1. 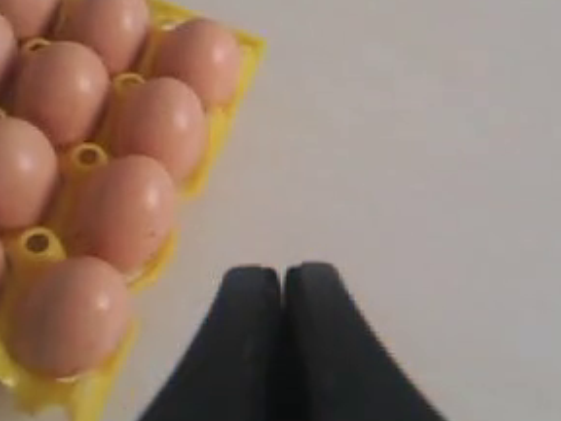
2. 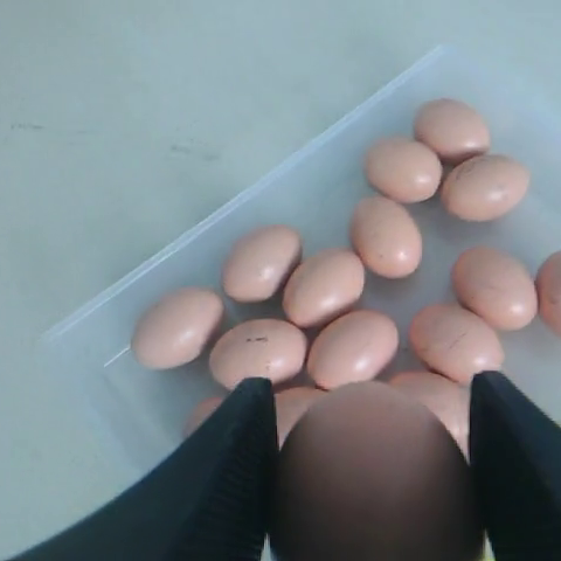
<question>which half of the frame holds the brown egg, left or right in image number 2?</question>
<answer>Left.</answer>
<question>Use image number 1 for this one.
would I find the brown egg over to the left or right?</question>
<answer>Left.</answer>
